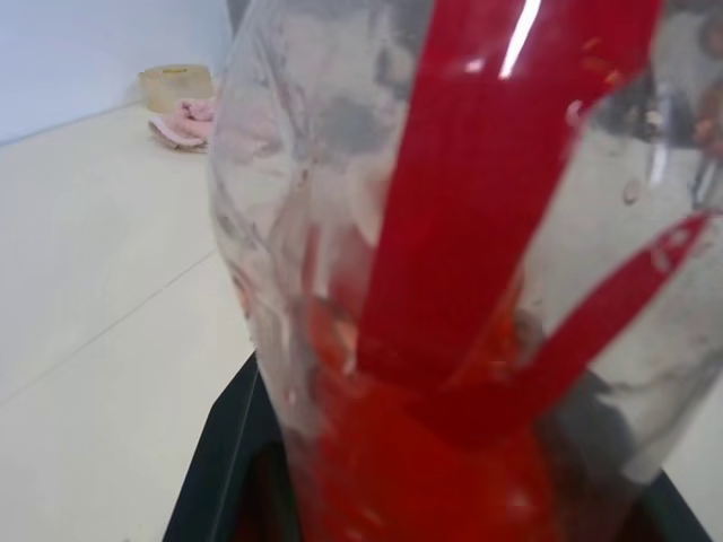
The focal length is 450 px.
Is the point at x=3, y=424 or is the point at x=275, y=422 the farther one from the camera?
the point at x=3, y=424
How much distance separates the camera from the point at x=254, y=460?
6.3 cm
Distance from camera to the point at x=138, y=309: does it exceed 20 cm? Reply YES or NO.
YES
What's the spatial distance between the point at x=215, y=426 and the point at x=3, y=424?
22.5 cm
Now find how far the point at x=254, y=460 is from the point at x=260, y=439.
0.3 cm
From this vantage point, how far off is the point at x=260, y=439?
6.4 cm
